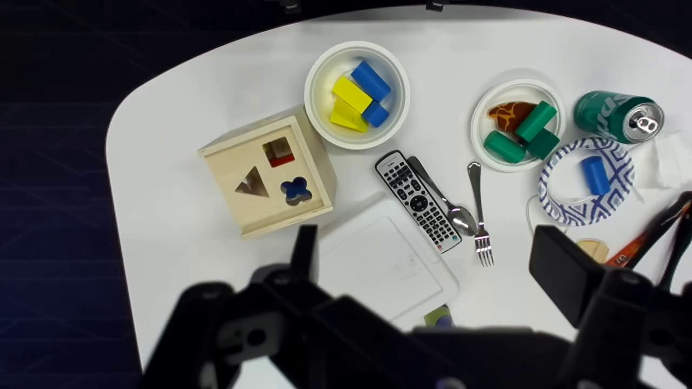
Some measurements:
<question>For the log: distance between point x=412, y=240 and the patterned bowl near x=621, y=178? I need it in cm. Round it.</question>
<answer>37 cm</answer>
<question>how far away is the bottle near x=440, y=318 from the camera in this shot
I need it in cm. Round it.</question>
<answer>73 cm</answer>
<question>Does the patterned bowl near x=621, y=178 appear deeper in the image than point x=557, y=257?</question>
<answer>yes</answer>
